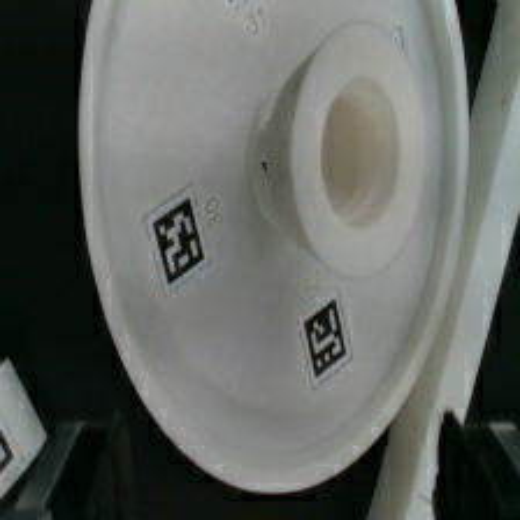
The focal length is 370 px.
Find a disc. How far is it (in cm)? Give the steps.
Pixel: (272, 370)
Endpoints: (91, 246), (456, 246)
Size in pixels = 456 − 91 = 365 px
Physical size ≈ 19.5 cm
Depth = focal length × physical size / size in pixels = 370 × 19.5 / 365 = 19.8 cm
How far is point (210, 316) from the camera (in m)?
0.200
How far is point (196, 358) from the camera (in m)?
0.200
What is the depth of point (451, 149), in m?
0.213
